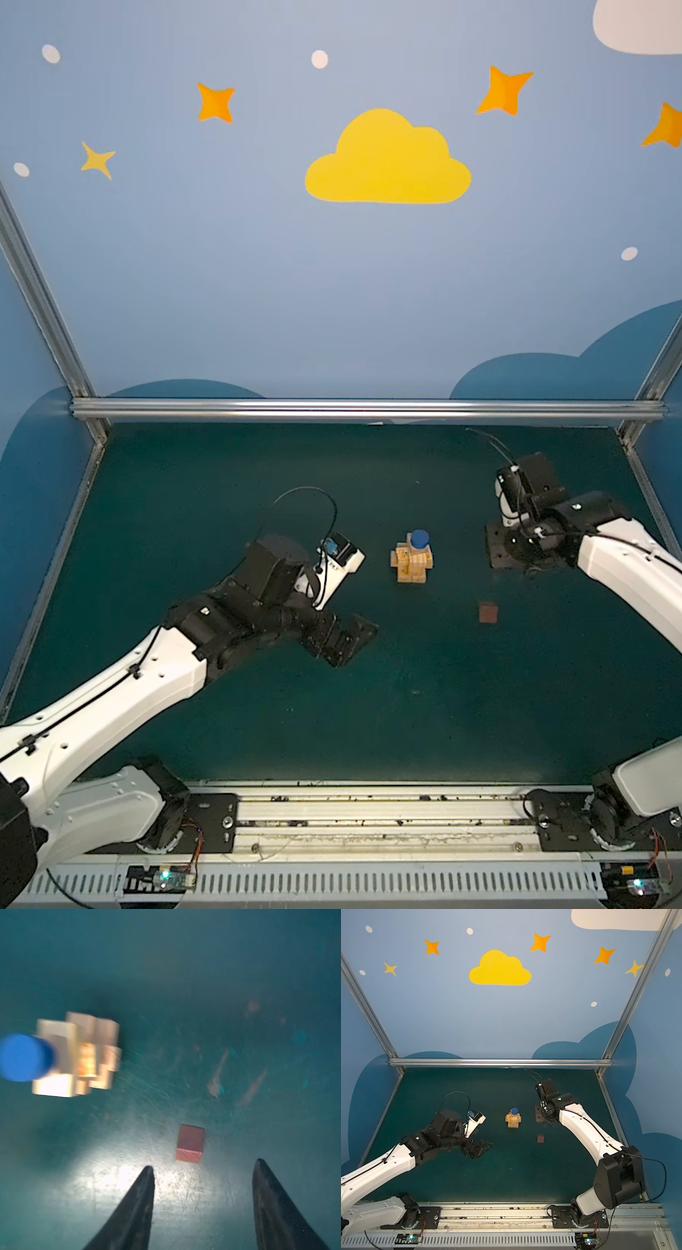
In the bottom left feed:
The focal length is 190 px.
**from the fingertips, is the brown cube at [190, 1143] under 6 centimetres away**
no

